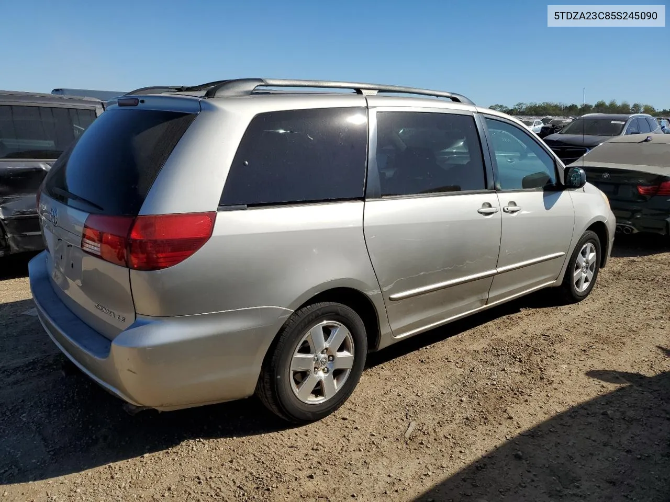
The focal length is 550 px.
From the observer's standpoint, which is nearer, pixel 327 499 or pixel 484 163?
pixel 327 499

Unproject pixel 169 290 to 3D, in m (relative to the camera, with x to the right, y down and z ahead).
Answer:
(-0.74, 0.18, 2.45)

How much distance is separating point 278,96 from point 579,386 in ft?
8.70

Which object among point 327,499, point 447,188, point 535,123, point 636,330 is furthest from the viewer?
point 535,123

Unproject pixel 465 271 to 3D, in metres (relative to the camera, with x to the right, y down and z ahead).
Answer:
(0.91, 0.14, 3.82)

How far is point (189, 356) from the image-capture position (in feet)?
8.36

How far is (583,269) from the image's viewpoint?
17.0ft

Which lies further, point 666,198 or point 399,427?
point 666,198

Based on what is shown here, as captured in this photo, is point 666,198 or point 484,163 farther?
point 666,198

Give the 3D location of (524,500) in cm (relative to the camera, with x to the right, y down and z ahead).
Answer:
(88, 115, 254)

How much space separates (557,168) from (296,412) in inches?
124

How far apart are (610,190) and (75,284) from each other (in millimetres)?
6618

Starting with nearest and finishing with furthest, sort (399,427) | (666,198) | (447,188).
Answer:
(399,427) < (447,188) < (666,198)

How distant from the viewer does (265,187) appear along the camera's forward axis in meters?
2.78

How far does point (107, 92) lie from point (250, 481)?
48.5 ft

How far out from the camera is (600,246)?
5402 mm

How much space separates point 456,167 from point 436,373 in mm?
1439

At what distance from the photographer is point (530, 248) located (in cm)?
438

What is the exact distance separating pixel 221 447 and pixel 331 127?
1.84m

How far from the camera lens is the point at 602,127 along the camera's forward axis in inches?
500

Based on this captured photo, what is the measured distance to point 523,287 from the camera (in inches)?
178

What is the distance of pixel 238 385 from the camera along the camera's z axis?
277 centimetres

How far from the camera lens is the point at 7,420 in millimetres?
3053
